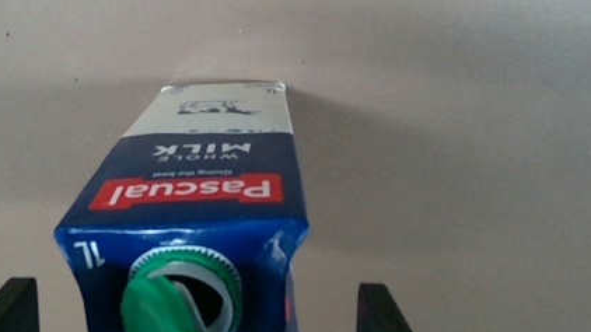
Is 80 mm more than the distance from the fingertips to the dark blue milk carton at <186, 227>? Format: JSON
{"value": true}

